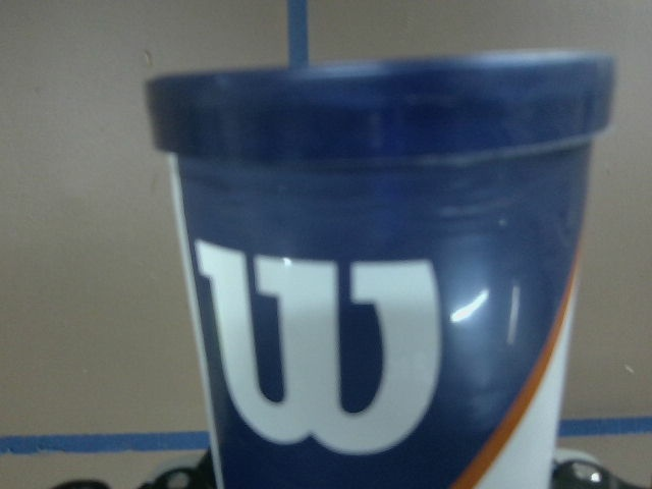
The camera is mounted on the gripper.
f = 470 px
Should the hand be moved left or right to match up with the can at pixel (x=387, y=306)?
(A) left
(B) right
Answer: (B) right
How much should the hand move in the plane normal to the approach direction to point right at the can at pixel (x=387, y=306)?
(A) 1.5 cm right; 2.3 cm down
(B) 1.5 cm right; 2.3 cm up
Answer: (B) 1.5 cm right; 2.3 cm up
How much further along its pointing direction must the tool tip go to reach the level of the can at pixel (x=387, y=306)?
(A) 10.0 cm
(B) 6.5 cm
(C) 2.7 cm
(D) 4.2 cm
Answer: (B) 6.5 cm
